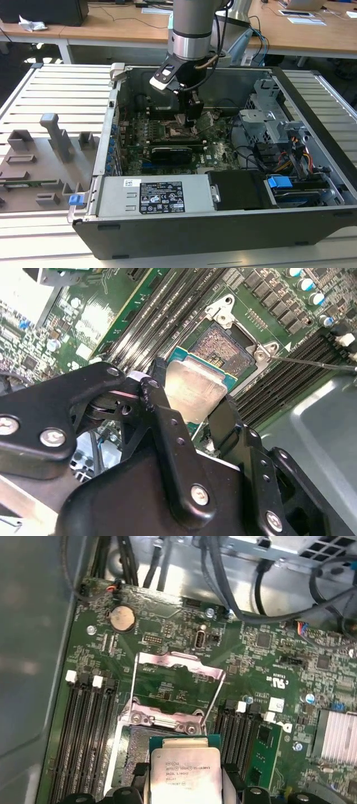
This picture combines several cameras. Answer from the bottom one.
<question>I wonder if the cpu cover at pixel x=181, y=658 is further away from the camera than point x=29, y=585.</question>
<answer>Yes.</answer>
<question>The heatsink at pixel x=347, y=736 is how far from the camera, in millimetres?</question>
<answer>The camera is separated from the heatsink at pixel x=347, y=736 by 213 mm.</answer>
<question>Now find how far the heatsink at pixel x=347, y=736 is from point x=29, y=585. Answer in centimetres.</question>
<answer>The heatsink at pixel x=347, y=736 lies at a distance from point x=29, y=585 of about 26.2 cm.</answer>
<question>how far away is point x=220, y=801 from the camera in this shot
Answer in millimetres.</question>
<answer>The distance between the lens and point x=220, y=801 is 148 mm.</answer>
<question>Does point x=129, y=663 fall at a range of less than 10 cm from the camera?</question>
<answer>No.</answer>
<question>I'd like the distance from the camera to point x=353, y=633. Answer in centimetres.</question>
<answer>Relative to the camera, point x=353, y=633 sits at a depth of 22.2 cm.</answer>
